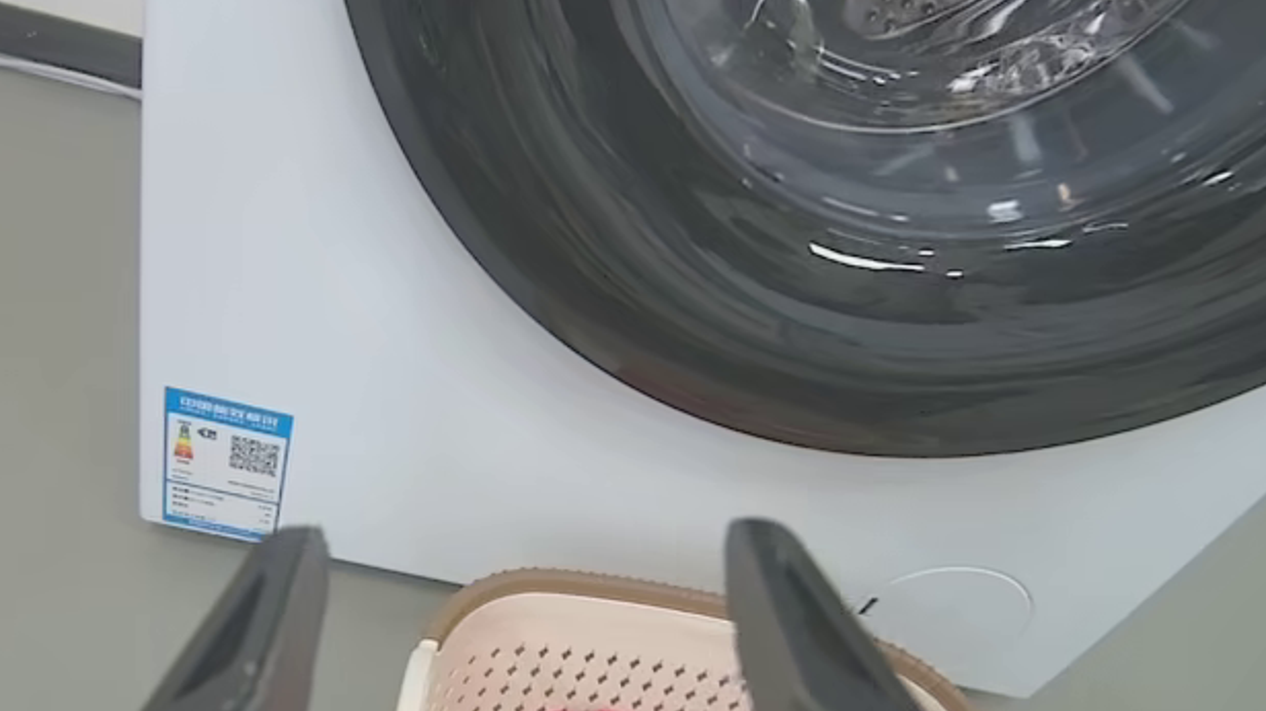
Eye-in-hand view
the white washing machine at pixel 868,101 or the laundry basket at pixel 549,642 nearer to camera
the white washing machine

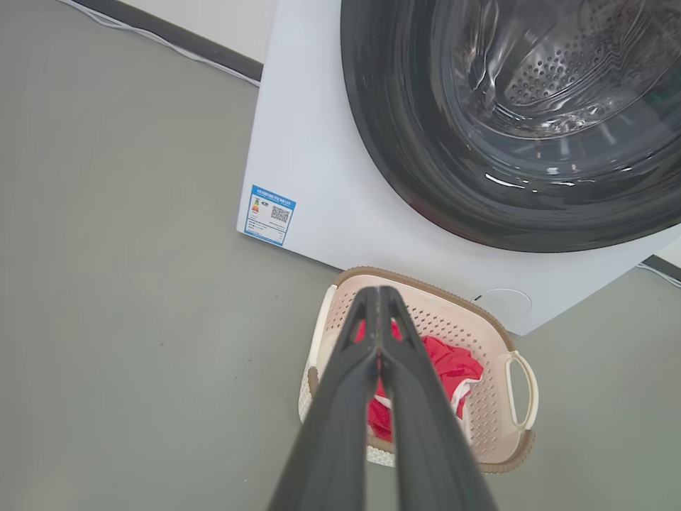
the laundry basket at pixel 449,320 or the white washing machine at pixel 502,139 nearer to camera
the white washing machine

